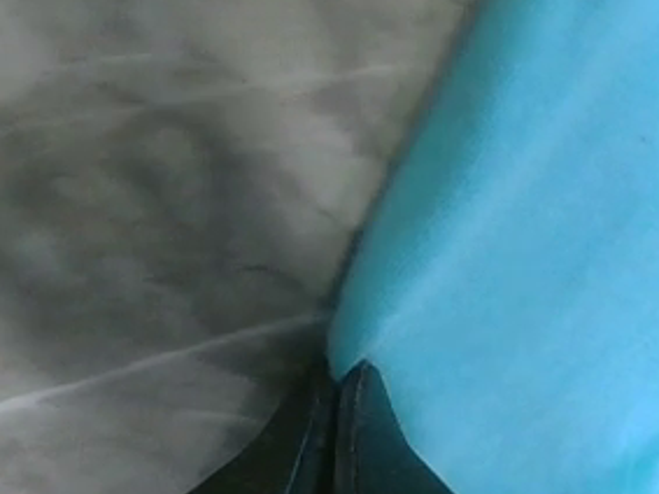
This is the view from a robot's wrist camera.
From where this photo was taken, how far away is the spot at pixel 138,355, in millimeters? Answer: It's 132 millimeters away.
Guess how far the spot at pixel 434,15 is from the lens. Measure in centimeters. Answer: Estimated at 11.6 centimeters.
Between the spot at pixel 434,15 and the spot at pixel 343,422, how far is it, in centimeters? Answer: 5.3 centimeters or so.
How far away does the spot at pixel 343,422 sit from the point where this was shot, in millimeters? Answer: 115 millimeters from the camera.
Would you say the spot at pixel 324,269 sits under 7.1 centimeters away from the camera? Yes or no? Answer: No
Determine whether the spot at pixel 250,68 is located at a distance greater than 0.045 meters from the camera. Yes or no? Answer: Yes
